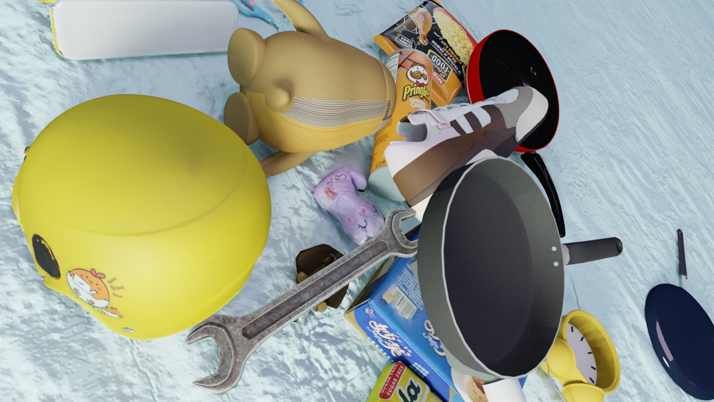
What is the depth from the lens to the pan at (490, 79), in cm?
85.6
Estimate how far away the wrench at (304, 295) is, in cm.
50.7
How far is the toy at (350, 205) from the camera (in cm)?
62.9
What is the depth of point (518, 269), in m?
0.516
